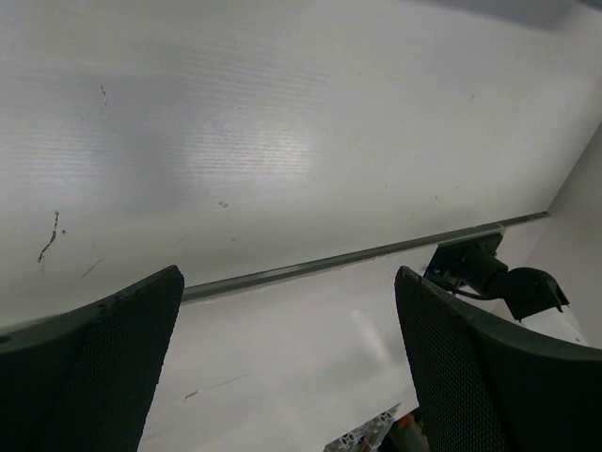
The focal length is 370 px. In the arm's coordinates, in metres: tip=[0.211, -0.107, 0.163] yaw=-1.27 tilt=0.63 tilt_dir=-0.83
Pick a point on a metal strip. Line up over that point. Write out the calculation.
Metal strip: at (203, 291)
Going straight down, the gripper lands at: (170, 141)
Error right in the image ≈ 0.001 m
Error up in the image ≈ -0.149 m
Image right, in the arm's axes = (cos(yaw), sin(yaw)) = (cos(-1.27), sin(-1.27)) = (0.296, -0.955)
Image up, in the arm's axes = (-sin(yaw), cos(yaw)) = (0.955, 0.296)
Move = error right × image right + error up × image up = 0.001 × (0.296, -0.955) + (-0.149) × (0.955, 0.296) = (-0.142, -0.045) m
Goal = tip + move = (0.211, -0.107) + (-0.142, -0.045) = (0.069, -0.152) m
Distance to move = √((-0.142)² + (-0.045)²) = 0.149 m
Already lined up (within 0.02 m)? 0.149 ≥ 0.02, so no
